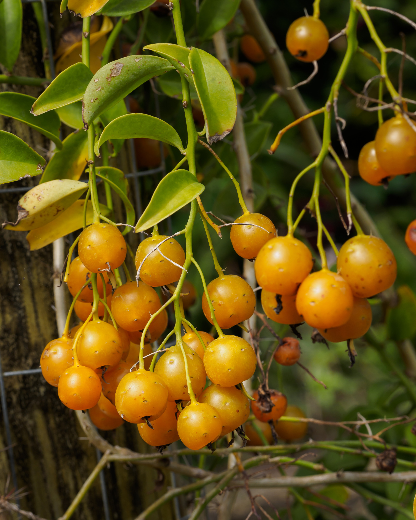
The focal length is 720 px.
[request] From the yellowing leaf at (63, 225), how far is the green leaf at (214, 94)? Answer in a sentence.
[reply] The direct distance between the yellowing leaf at (63, 225) and the green leaf at (214, 94) works out to 0.081 m.
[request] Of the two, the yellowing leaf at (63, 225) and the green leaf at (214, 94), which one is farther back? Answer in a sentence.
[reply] In this photo, of the yellowing leaf at (63, 225) and the green leaf at (214, 94), the more distant one is the yellowing leaf.
